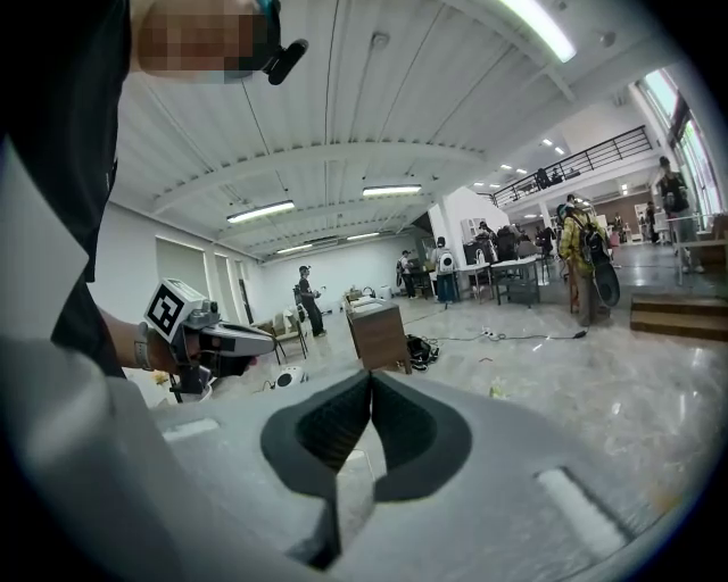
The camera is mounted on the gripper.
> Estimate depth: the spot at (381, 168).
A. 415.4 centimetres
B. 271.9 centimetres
B. 271.9 centimetres
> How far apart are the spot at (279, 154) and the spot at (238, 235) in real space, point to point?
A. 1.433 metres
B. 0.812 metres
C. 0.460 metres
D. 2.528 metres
D. 2.528 metres
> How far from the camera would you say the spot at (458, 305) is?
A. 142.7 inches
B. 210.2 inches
A. 142.7 inches
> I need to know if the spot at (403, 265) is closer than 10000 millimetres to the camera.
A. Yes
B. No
A. Yes
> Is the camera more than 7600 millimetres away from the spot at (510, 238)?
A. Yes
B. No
B. No
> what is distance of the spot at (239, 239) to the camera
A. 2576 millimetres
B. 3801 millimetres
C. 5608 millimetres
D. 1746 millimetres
B. 3801 millimetres
